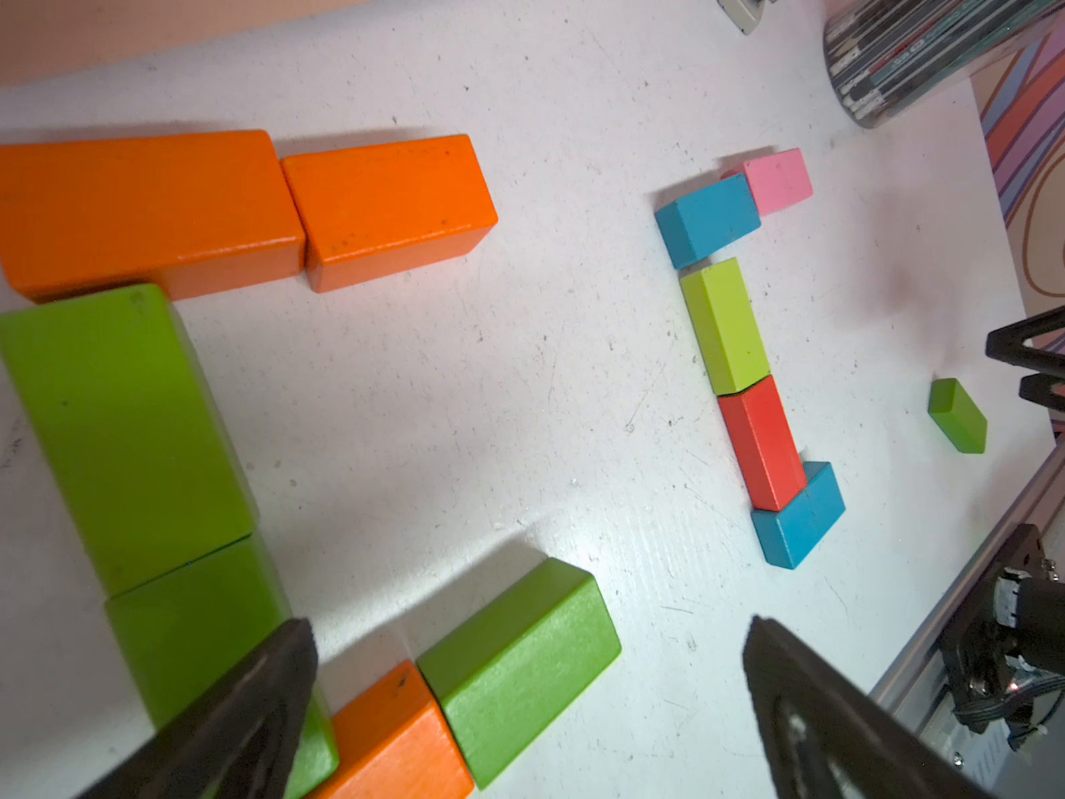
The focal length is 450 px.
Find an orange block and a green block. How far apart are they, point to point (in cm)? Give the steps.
Orange block: pixel (396, 740), depth ≈ 11.7 cm
Green block: pixel (520, 664), depth ≈ 13.5 cm
Offset in the image plane ≈ 3.3 cm
Depth offset = 13.5 − 11.7 = 1.8 cm
Distance = √(offset in the image plane² + depth offset²) = √(3.3² + 1.8²) = 3.8 cm
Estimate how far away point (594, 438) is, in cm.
19.0
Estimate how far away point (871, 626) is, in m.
0.277
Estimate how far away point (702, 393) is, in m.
0.225
